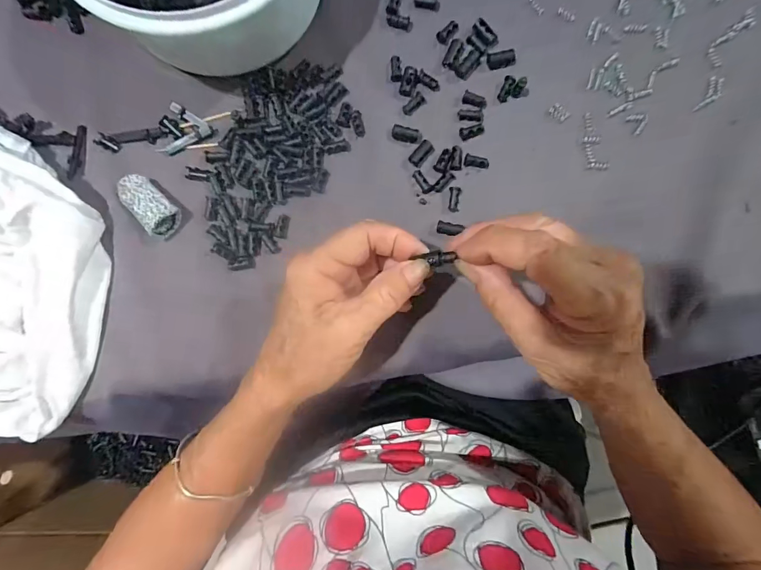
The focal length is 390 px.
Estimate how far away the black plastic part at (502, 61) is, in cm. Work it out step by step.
Endpoints: (485, 62), (516, 56)
Real size ≈ 2.2 cm
Size in pixels = √((516 − 485)² + (62 − 56)²) = 32 px
Depth = focal length × real size / size in pixels = 390 × 2.2 / 32 = 26.8 cm
